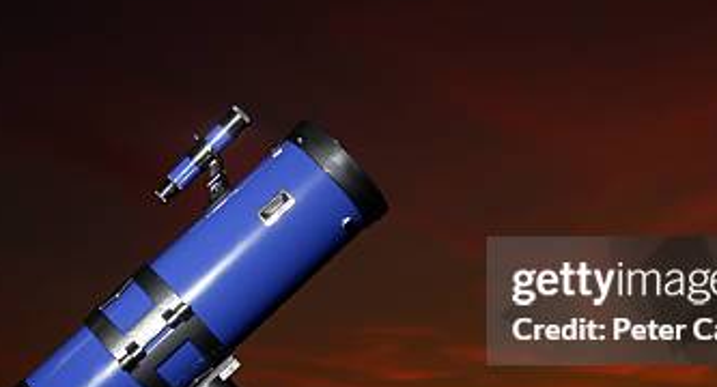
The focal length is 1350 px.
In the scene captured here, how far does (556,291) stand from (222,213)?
147 inches

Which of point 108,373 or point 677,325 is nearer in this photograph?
point 108,373

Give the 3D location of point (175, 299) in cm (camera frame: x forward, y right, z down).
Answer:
(268, -36, 21)

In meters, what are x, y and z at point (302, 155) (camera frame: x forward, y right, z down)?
(2.76, -0.11, -0.08)

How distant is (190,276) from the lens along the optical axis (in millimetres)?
2687

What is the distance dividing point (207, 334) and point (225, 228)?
0.21m

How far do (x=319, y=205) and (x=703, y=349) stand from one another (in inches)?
165

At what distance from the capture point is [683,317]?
6388mm

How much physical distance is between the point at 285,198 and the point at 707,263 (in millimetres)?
4008

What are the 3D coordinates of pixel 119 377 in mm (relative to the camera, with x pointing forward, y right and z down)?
(2708, -479, 369)

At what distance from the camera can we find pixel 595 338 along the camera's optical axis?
6.34 metres

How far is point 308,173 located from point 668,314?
400 cm

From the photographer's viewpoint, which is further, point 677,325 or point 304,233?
point 677,325

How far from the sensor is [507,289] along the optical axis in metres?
6.32

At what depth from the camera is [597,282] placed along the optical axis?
627cm

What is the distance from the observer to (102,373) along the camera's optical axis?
2.71 metres

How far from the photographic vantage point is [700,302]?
20.9ft

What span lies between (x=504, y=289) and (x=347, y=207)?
12.0 ft

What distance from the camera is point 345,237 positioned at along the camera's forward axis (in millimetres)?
2786

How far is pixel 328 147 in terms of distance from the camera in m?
2.77
